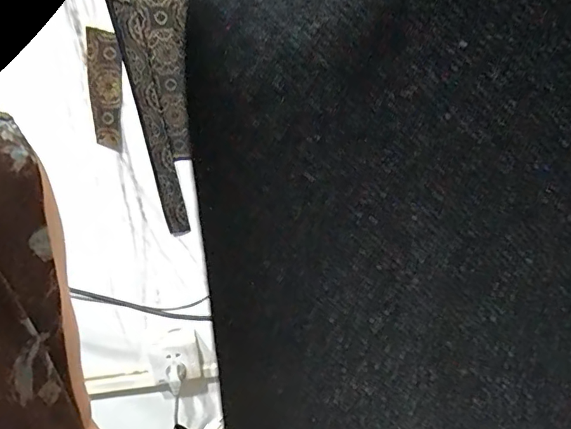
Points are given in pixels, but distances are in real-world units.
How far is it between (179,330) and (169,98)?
42.2 cm

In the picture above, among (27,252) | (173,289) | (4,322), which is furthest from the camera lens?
(173,289)

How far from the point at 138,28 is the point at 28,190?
51.2 centimetres

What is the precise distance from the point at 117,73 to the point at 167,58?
2.99 inches

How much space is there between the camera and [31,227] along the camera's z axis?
0.269m

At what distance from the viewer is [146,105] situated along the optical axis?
0.752 meters

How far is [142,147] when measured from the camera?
78.7 centimetres

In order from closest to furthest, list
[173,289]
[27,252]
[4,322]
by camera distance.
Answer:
[4,322]
[27,252]
[173,289]

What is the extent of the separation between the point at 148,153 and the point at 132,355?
1.264 ft

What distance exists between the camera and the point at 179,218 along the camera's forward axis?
2.744 feet

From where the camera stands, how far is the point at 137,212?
86.8 centimetres

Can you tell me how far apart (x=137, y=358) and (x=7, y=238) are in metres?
0.722

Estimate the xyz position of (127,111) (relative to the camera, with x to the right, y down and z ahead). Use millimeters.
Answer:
(-244, -159, 766)

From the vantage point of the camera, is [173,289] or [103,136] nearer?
[103,136]

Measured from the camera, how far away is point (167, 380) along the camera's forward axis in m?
0.894

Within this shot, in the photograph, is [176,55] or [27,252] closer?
[27,252]

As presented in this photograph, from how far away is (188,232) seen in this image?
2.793 feet

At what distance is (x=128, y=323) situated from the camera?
91.5 cm

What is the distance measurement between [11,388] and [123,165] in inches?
24.85

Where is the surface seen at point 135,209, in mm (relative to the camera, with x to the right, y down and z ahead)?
(-261, -9, 863)

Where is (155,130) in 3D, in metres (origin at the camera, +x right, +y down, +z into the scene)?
(-0.201, -0.130, 0.769)

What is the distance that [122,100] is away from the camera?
75.0cm
